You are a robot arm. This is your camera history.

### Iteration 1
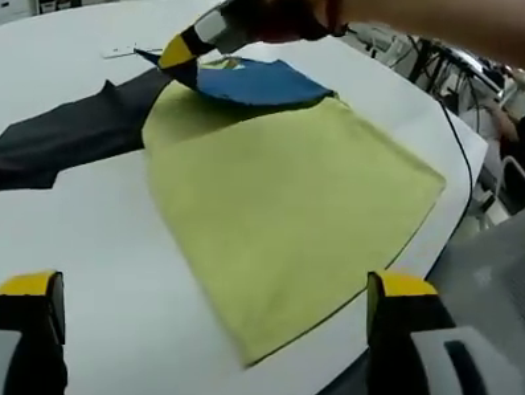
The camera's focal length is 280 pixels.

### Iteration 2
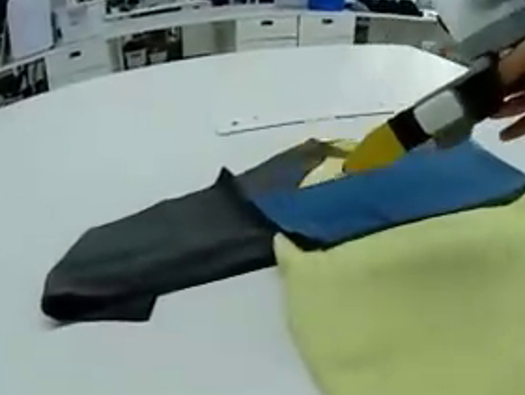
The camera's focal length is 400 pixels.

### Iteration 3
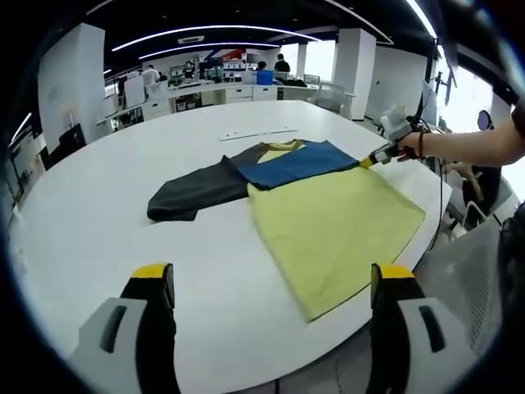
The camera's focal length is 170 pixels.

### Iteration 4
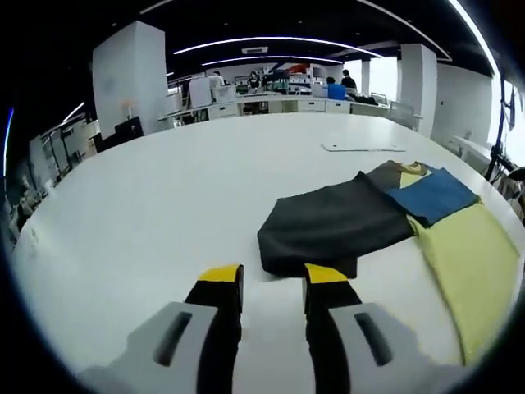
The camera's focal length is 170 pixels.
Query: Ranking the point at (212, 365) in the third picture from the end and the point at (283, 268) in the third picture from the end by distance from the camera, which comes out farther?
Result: The point at (283, 268) in the third picture from the end
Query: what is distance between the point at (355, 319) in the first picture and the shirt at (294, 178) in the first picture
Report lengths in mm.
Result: About 156 millimeters
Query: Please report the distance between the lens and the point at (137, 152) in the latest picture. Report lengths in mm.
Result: About 565 millimeters
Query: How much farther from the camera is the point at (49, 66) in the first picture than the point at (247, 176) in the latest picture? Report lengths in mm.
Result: 50 millimeters
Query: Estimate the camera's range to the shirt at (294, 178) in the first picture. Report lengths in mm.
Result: About 296 millimeters
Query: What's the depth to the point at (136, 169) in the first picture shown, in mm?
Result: About 255 millimeters
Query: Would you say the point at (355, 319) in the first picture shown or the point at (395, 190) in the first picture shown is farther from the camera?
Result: The point at (395, 190) in the first picture shown
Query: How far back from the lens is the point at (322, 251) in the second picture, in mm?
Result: About 310 millimeters
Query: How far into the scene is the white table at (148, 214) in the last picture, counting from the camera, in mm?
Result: About 228 millimeters
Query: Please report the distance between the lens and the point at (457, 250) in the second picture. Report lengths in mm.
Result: About 302 millimeters
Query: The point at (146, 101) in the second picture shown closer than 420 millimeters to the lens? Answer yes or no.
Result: No
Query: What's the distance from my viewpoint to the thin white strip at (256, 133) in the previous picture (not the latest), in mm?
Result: About 570 millimeters
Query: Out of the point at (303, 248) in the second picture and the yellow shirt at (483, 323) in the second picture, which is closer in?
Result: The yellow shirt at (483, 323) in the second picture
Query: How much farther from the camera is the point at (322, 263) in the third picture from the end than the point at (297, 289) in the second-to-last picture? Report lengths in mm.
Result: 108 millimeters
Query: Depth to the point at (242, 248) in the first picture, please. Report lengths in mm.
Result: About 226 millimeters
